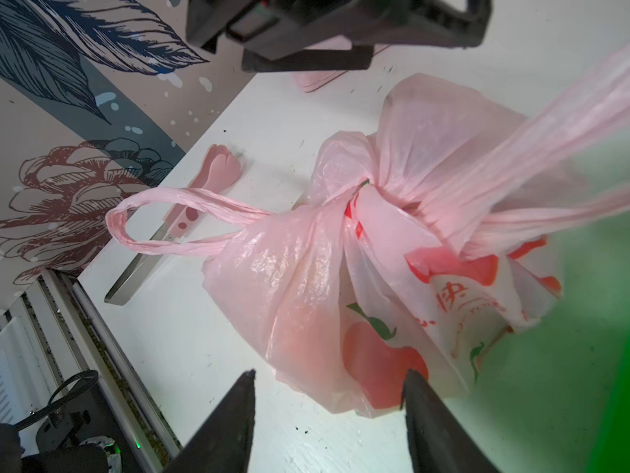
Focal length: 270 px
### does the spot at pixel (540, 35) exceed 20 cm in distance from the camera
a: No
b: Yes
b

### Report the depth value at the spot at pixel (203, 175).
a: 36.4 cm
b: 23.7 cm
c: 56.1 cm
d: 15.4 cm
a

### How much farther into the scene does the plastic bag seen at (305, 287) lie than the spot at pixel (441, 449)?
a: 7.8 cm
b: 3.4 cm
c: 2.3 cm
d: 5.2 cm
a

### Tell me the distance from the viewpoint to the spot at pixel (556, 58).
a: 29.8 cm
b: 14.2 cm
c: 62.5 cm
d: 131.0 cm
a

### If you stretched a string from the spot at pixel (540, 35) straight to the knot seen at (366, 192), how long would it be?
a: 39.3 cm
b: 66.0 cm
a

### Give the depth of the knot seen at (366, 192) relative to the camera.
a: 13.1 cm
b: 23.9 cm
a

